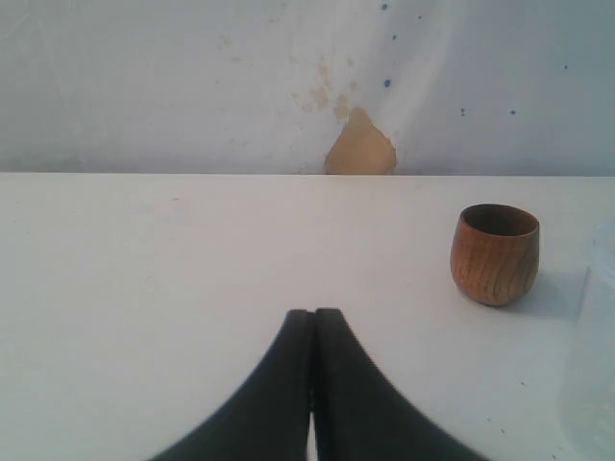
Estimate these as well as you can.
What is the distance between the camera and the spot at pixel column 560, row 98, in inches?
23.8 in
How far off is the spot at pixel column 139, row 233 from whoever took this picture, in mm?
510 mm
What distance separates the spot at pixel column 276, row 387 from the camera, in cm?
8.0 cm
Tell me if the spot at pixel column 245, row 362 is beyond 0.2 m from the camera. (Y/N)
Y
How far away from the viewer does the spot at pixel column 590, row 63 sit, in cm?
58.0 cm
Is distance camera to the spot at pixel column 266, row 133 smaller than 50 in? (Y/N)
Y
